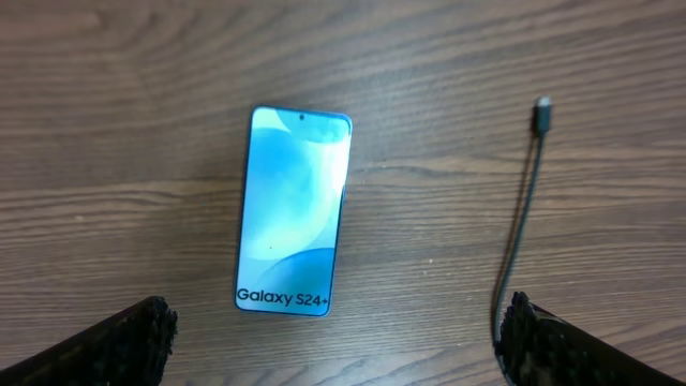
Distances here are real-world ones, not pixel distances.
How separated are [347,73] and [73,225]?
237 millimetres

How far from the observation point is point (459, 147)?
0.280 meters

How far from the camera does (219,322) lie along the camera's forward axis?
0.911 feet

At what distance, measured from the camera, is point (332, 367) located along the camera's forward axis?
290mm

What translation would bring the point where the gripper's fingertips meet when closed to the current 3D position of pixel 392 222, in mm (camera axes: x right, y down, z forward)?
(40, -11, 186)

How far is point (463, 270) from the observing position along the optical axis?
0.958ft

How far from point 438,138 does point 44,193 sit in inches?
11.85

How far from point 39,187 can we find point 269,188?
16.9 centimetres

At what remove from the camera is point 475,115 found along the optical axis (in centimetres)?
27.8

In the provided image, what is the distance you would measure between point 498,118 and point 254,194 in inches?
7.97

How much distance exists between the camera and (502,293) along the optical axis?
0.291m

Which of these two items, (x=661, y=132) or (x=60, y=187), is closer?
(x=60, y=187)

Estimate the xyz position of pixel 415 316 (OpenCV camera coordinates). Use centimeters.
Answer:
(6.0, 10.3, 29.2)

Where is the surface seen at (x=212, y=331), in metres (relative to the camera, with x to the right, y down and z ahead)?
(-0.105, 0.111, 0.278)

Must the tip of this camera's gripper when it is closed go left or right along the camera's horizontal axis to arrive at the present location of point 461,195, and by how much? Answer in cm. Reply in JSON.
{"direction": "right", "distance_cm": 9.7}

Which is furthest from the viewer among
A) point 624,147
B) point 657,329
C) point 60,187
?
point 657,329

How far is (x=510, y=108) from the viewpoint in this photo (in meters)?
0.280

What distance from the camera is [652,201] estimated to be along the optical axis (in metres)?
0.302

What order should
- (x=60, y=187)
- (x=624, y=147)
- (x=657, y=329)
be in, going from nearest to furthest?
(x=60, y=187)
(x=624, y=147)
(x=657, y=329)

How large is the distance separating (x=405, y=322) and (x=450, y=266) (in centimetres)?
6.0

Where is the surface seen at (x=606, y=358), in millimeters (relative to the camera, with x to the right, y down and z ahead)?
(48, 30, 63)

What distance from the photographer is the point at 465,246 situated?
290 millimetres

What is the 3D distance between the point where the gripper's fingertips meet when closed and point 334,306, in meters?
0.198

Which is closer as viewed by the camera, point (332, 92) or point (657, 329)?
point (332, 92)

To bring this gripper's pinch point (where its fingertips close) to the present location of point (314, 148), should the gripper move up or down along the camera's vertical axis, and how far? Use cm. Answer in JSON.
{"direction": "up", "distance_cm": 6.7}

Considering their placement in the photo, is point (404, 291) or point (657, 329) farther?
point (657, 329)

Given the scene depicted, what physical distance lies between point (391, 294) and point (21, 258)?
285 mm
